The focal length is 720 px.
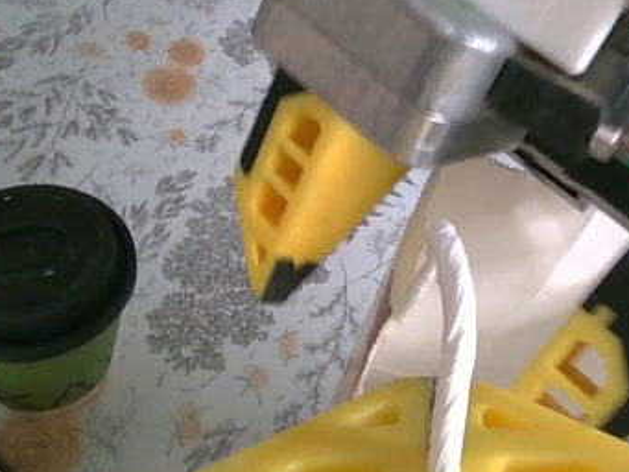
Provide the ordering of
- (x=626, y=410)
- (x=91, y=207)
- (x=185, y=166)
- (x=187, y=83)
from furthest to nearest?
(x=187, y=83) > (x=185, y=166) > (x=91, y=207) > (x=626, y=410)

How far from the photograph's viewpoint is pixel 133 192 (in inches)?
20.41

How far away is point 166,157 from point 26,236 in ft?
0.658

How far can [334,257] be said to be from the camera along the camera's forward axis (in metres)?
0.517

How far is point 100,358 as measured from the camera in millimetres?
390

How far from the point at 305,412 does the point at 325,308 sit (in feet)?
0.235

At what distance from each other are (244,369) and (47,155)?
20.6cm

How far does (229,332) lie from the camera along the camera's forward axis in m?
0.472

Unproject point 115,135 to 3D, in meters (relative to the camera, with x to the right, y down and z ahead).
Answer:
(-0.142, -0.074, 0.542)

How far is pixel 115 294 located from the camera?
0.351 m

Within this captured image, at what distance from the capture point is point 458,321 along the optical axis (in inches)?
3.21

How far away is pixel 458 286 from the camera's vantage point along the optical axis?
0.270ft

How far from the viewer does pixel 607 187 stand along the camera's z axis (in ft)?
0.472

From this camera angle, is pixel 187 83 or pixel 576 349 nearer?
pixel 576 349

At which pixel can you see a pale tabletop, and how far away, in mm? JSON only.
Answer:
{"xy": [54, 63], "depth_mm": 570}

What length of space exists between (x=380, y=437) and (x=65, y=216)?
0.305 m

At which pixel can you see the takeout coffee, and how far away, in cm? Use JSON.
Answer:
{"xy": [24, 297], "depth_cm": 33.1}

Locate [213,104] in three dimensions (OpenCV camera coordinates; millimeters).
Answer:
(-79, -105, 577)

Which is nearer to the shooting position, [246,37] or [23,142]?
[23,142]
